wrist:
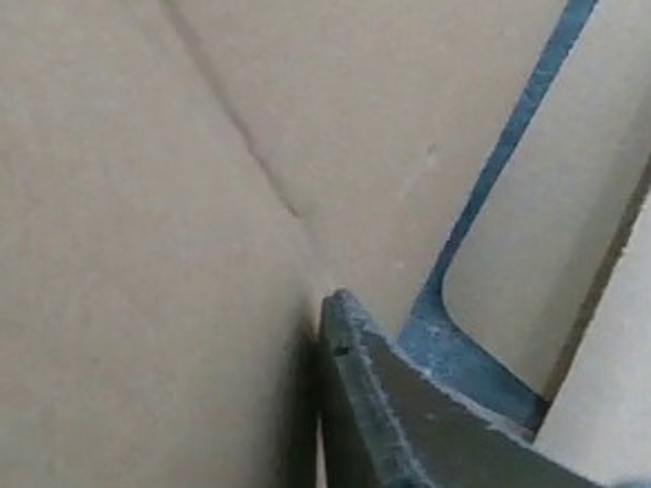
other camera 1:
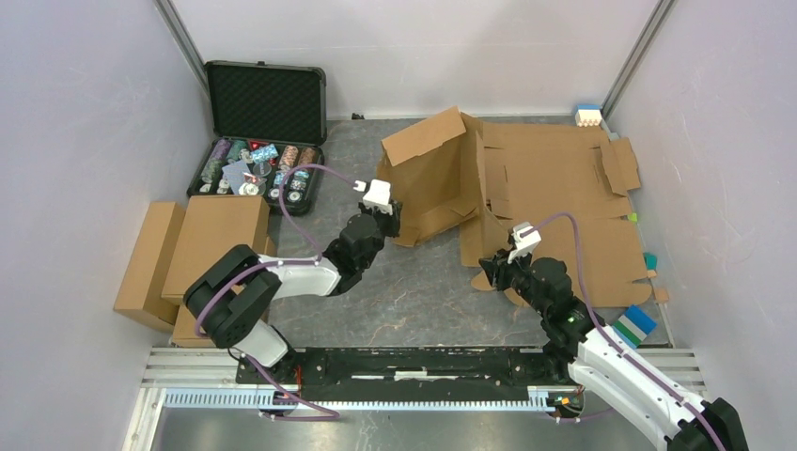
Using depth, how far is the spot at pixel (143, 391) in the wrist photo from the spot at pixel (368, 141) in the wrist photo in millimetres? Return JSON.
{"estimate_mm": 64}
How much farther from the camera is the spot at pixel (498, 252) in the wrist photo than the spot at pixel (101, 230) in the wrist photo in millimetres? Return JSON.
{"estimate_mm": 142}
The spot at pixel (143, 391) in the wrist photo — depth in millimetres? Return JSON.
{"estimate_mm": 101}
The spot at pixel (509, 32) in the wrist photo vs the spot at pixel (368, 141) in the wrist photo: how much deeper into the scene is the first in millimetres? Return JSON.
{"estimate_mm": 41}
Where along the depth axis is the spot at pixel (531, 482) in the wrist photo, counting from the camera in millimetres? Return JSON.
{"estimate_mm": 78}
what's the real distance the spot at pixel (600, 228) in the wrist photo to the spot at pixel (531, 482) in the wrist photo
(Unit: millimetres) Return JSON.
{"estimate_mm": 169}
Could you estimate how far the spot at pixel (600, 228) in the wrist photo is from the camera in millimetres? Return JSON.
{"estimate_mm": 238}
